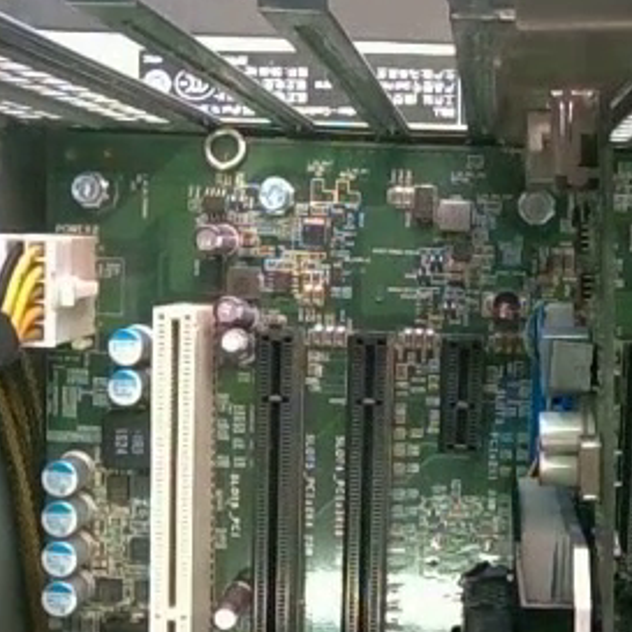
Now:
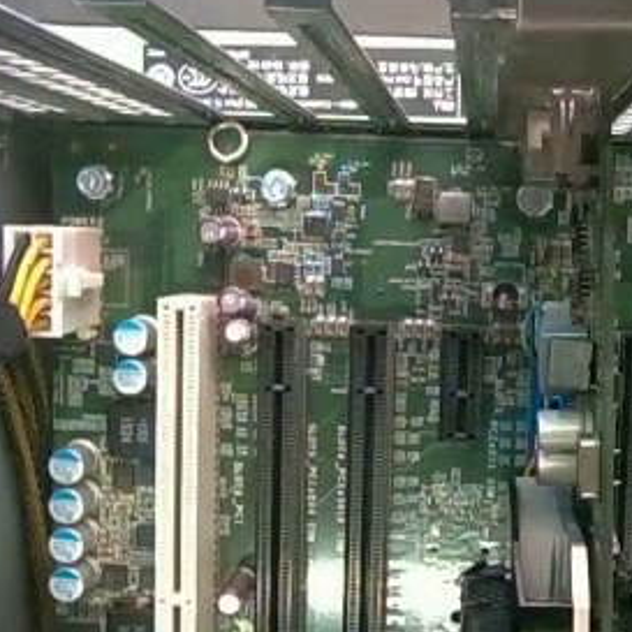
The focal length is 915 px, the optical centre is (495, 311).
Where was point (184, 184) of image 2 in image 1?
[180, 191]
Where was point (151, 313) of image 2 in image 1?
[147, 323]
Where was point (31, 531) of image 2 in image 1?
[24, 544]
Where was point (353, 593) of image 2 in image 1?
[351, 607]
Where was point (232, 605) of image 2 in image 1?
[228, 619]
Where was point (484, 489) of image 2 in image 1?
[486, 501]
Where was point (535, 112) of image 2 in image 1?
[535, 114]
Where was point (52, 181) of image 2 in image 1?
[46, 189]
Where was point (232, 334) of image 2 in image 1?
[229, 344]
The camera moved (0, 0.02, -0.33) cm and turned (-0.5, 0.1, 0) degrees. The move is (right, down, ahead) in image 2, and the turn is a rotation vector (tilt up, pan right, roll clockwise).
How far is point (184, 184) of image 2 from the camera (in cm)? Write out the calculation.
Match in image 1: (180, 191)
Lens distortion: small
With the camera's turn undone = (180, 191) rotated by (0.5, -0.1, 0) degrees = (178, 183)
Shift in x = 178 - 184 = -6 px, too small to triangulate
Depth by eye ≈ 20.7 cm
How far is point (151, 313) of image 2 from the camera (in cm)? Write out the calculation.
Match in image 1: (147, 323)
Lens distortion: small
With the camera's turn undone = (147, 323) rotated by (0.5, -0.1, 0) degrees = (145, 315)
Shift in x = 145 - 151 = -6 px, too small to triangulate
Depth by eye ≈ 20.8 cm
